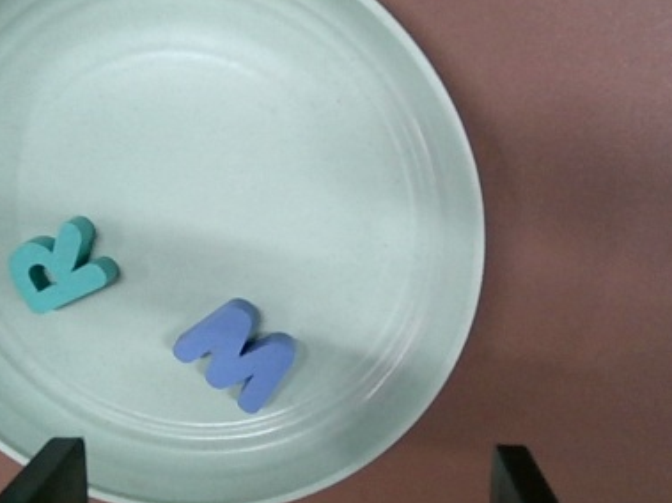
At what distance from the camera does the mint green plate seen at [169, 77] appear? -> It's roughly 8.8 inches from the lens.
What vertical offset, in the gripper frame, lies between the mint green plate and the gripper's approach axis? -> Looks like 4.0 inches up.
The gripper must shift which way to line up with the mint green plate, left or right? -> Looks like left.
